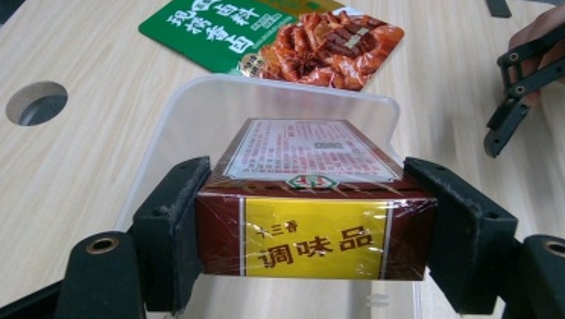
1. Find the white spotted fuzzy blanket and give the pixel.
I can't answer that: there isn't a white spotted fuzzy blanket in the photo.
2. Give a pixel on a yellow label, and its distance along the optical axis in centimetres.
(313, 234), 8.0 cm
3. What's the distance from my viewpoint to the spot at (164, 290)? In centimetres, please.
Around 7.1 cm.
